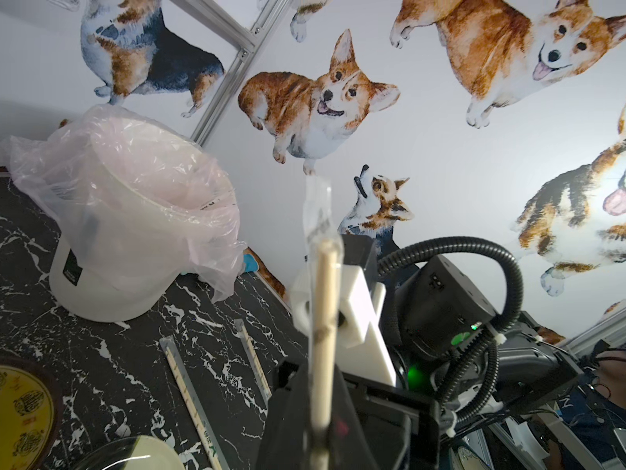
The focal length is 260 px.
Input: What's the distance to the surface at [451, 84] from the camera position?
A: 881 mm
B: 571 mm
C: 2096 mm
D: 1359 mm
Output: B
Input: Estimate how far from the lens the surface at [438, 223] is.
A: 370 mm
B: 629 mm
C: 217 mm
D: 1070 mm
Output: B
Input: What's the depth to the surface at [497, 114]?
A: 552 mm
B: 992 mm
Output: A
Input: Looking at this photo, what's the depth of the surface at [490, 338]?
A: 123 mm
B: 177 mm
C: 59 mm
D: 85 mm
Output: B
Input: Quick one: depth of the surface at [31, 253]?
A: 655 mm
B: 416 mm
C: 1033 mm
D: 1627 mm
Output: B
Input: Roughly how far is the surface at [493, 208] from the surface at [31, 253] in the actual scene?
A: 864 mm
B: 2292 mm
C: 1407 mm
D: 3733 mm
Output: A
